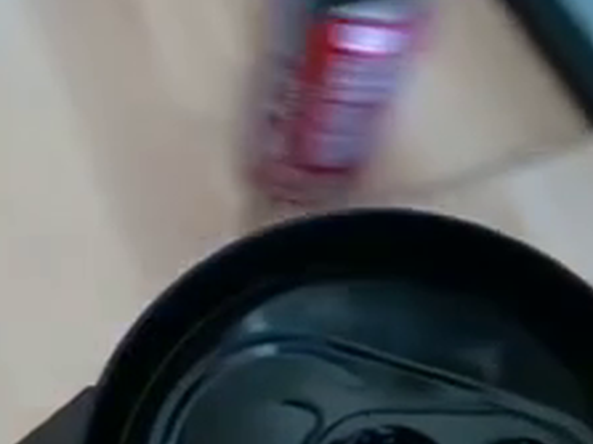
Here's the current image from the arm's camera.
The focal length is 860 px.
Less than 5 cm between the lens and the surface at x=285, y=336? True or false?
False

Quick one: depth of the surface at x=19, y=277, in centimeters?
35.7 cm

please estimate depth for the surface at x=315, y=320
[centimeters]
8.2 cm

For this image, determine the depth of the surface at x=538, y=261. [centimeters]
8.1 cm

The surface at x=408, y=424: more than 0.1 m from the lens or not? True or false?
False

